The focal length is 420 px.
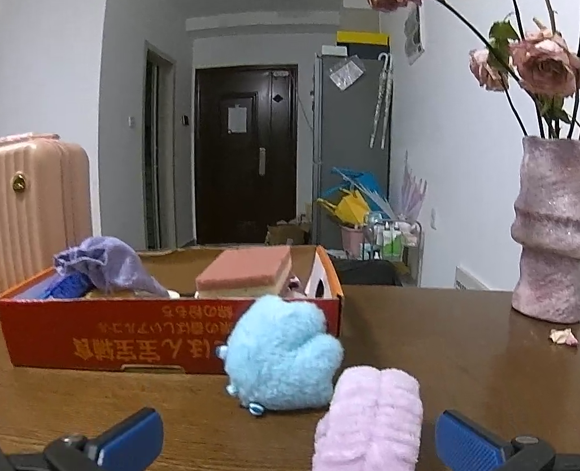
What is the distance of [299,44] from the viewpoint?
14.920 ft

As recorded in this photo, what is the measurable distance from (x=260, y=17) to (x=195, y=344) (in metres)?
4.710

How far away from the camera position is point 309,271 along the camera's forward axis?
560 mm

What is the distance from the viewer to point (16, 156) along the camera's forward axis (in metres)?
0.492

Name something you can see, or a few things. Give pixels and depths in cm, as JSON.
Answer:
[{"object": "purple drawstring pouch", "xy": [105, 261], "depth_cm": 36.5}, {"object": "petal", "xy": [562, 336], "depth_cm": 40.5}, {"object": "rolled lilac towel", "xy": [368, 445], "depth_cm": 18.2}, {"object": "red cardboard box", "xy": [85, 347], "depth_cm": 33.9}, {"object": "pink-and-yellow sponge", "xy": [243, 270], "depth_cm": 37.1}, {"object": "fluffy light-blue plush", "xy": [279, 358], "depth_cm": 28.9}]

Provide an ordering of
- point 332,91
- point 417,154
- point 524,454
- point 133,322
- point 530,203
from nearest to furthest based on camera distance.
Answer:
point 524,454, point 133,322, point 530,203, point 417,154, point 332,91

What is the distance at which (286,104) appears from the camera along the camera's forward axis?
4.710m

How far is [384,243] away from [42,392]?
1774mm

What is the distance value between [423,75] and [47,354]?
84.17 inches

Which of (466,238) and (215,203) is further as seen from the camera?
(215,203)

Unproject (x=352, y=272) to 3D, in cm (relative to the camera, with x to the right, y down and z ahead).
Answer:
(18.7, 10.9, 125.0)

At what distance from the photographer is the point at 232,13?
426.5cm

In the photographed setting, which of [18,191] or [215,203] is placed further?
[215,203]

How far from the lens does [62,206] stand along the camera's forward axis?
1.793 feet

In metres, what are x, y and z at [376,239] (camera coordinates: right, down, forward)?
(0.418, 0.013, 2.025)

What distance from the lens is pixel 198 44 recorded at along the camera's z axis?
459.3 cm

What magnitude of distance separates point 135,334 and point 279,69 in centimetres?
474.7

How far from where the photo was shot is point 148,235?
3.735 m
